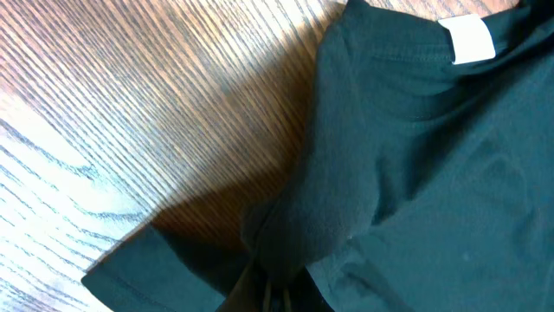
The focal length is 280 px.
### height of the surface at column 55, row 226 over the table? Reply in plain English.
The surface at column 55, row 226 is 0 mm above the table.

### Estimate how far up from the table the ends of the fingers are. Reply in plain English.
The tool tip's height over the table is 89 mm.

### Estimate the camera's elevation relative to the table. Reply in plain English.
The lens's height over the table is 172 mm.

